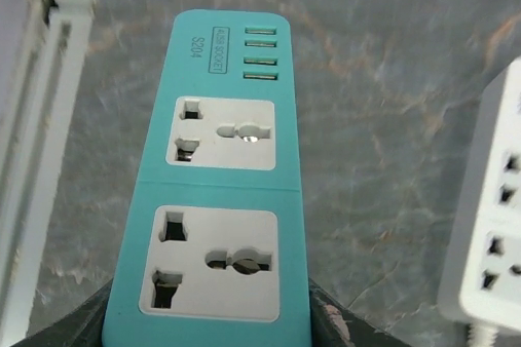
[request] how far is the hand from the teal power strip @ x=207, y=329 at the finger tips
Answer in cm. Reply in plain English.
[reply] Distance from the claw tips to the teal power strip @ x=207, y=329 is estimated at 4.7 cm.
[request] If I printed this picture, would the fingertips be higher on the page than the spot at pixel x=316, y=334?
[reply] Yes.
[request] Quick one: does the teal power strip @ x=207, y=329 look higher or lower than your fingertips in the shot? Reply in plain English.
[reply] The teal power strip @ x=207, y=329 is lower in the shot.
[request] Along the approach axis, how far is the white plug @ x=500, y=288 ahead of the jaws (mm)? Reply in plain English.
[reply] Ignoring sideways offset, the white plug @ x=500, y=288 is ahead of the fingertips along the gripper's pointing direction by 41 mm.
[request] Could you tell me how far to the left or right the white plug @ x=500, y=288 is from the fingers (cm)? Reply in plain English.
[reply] To be in line with the white plug @ x=500, y=288, the fingertips should slide 15.2 cm right.
